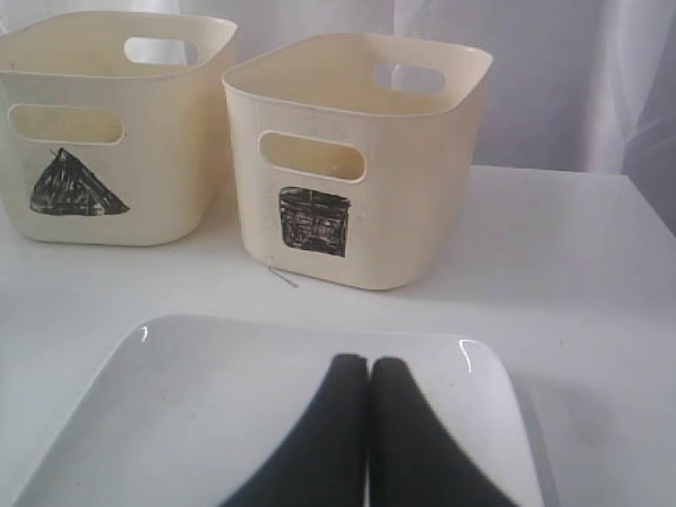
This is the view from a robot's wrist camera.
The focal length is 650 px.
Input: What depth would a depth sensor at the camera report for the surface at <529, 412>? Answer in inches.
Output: about 15.8 inches
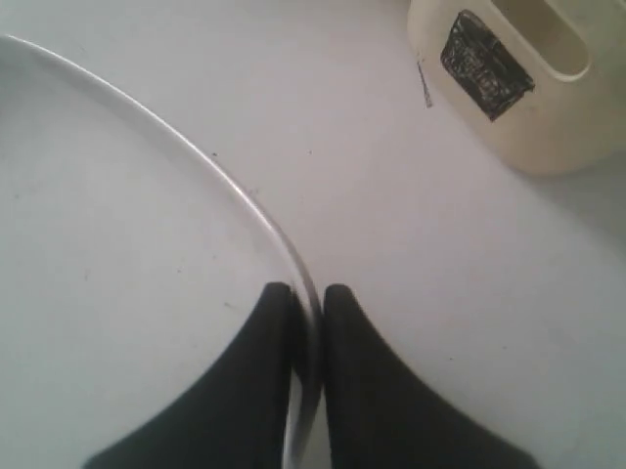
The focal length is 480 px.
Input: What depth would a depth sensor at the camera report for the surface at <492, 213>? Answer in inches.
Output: about 12.5 inches
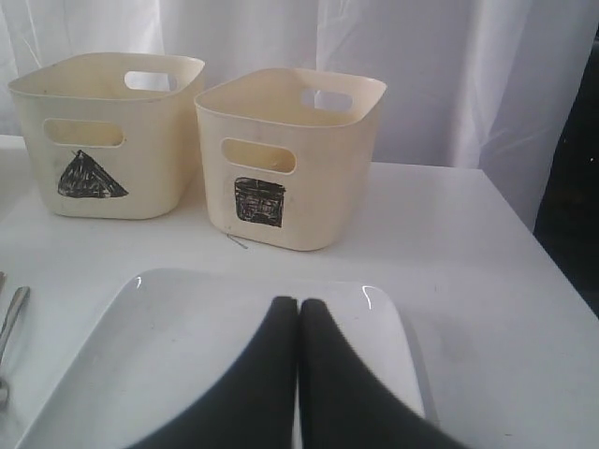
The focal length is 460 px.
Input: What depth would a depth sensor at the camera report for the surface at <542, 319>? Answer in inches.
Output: about 17.0 inches
